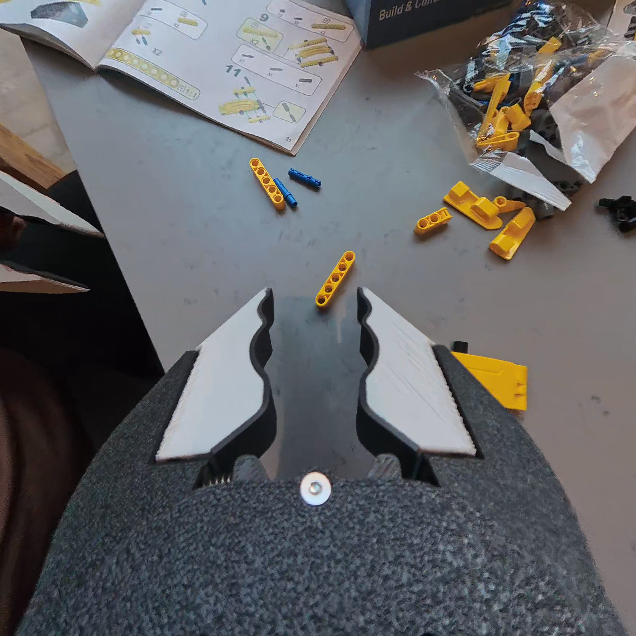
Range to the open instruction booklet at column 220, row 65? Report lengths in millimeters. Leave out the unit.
202
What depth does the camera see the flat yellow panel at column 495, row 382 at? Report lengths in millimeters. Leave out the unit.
140
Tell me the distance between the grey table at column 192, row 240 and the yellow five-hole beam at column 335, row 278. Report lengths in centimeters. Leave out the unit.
10
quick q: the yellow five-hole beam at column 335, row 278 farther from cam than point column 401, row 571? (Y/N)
Y
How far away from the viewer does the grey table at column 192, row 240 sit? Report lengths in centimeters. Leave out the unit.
18
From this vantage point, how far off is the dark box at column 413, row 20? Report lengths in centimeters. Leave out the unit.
19
